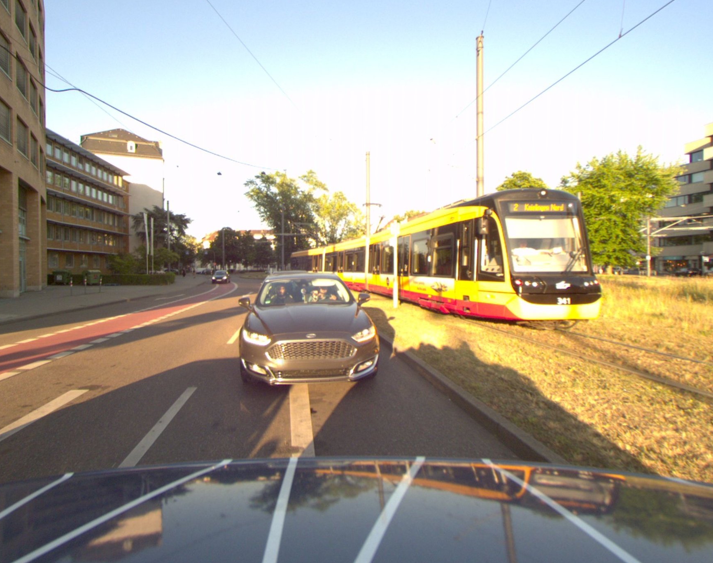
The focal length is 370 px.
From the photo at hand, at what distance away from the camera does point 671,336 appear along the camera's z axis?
32.9 ft

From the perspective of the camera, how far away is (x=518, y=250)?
449 inches

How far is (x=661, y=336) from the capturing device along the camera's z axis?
10.3 meters

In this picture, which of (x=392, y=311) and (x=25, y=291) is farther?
(x=25, y=291)

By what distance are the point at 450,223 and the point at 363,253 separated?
11213 mm

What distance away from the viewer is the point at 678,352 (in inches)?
324

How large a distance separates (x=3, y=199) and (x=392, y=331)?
854 inches

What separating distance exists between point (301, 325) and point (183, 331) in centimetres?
649

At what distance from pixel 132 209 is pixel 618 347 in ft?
213

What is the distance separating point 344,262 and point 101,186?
40.7m

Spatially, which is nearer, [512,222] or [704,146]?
[512,222]

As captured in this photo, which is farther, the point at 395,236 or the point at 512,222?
the point at 395,236

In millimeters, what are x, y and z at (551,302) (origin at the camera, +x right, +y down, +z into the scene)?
(4241, 461, 9324)

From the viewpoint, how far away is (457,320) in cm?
1224

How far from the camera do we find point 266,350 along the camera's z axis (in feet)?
14.0

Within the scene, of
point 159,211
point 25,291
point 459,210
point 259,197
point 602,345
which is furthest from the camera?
point 259,197

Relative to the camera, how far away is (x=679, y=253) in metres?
85.4

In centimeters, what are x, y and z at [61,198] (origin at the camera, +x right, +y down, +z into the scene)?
(-3377, -945, 3749)

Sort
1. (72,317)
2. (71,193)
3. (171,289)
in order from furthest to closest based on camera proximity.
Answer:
(71,193) → (171,289) → (72,317)

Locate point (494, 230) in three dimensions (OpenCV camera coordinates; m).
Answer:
(3.20, -1.25, 9.74)

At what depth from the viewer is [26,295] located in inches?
760

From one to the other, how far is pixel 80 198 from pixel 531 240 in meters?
47.4

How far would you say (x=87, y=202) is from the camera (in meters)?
41.5
